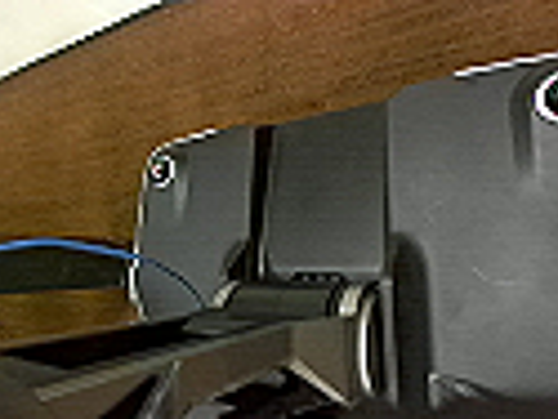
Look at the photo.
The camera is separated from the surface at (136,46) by 103.5 cm.
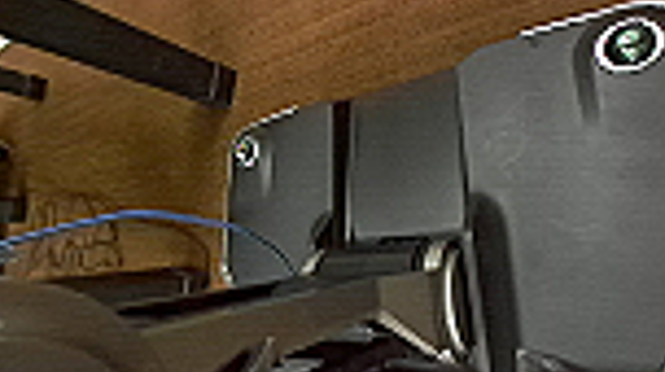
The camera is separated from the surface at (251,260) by 65.5 cm.
